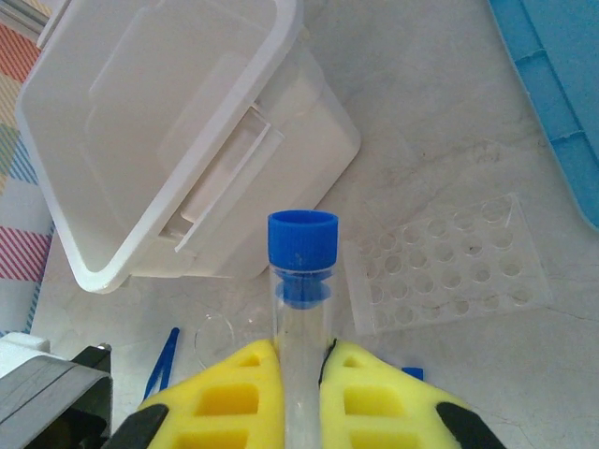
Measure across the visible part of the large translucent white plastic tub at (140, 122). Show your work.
Physical span ≈ 30.1 cm
Edges: (29, 152), (350, 120)
Apparent span = √((350 − 29)² + (152 − 120)²) = 323 px
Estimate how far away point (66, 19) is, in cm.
38.8
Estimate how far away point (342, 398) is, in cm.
6.5
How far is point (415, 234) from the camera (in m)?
0.31
